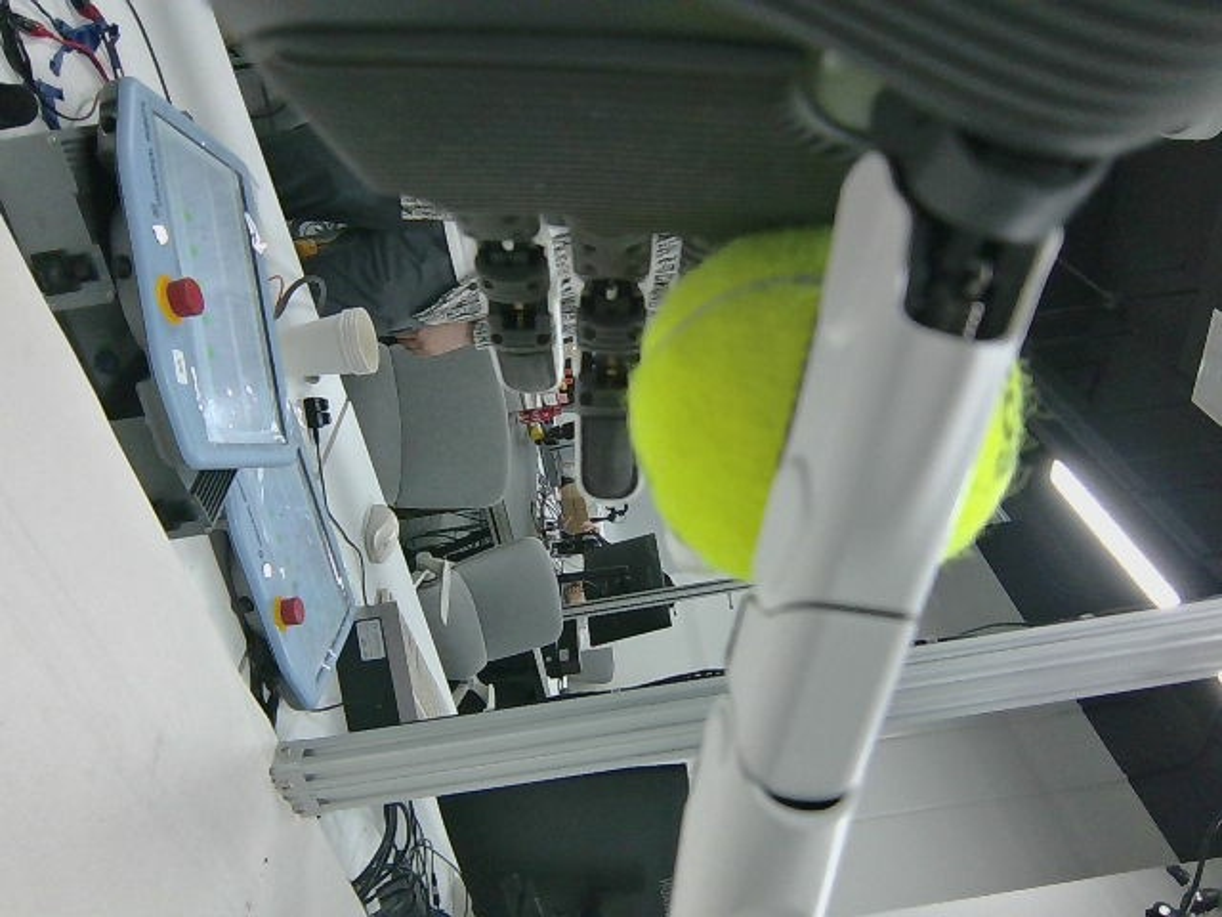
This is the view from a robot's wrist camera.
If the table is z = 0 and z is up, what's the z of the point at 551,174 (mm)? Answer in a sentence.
Its height is 325 millimeters.
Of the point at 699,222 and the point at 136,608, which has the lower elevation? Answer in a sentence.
It's the point at 136,608.
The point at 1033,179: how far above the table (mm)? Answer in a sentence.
It's 364 millimeters up.
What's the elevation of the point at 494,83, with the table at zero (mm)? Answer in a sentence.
It's 321 millimeters up.
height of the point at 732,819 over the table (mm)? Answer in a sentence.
Its height is 334 millimeters.
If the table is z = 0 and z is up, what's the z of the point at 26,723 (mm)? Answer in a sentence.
It's 0 millimeters up.
